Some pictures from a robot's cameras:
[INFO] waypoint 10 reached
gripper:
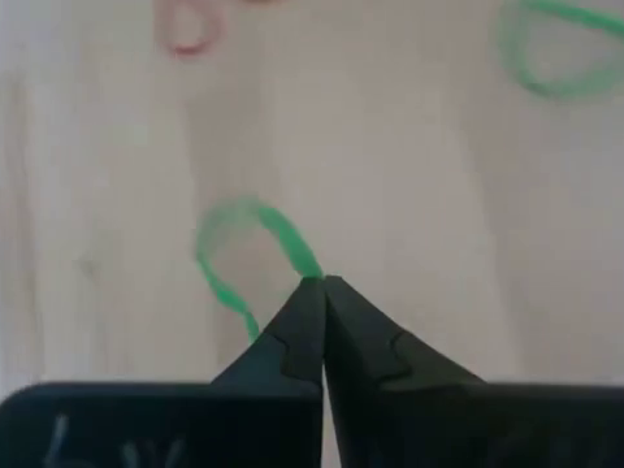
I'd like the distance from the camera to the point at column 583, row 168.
8.4 inches
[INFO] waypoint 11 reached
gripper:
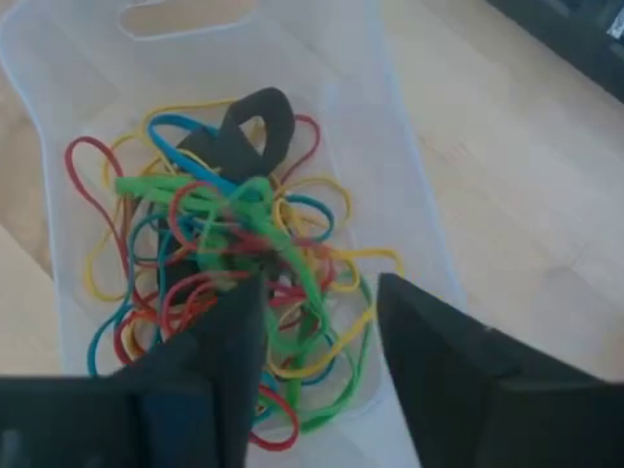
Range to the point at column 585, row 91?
10.0 inches
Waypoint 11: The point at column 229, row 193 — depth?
7.1 inches
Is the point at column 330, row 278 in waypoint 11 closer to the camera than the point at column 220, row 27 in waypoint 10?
Yes
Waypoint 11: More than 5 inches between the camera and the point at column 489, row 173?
Yes
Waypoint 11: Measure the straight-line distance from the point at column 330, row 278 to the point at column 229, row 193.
2.3 inches
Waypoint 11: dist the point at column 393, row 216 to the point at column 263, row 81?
4.1 inches
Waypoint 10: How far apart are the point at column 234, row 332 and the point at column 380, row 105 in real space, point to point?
5.4 inches
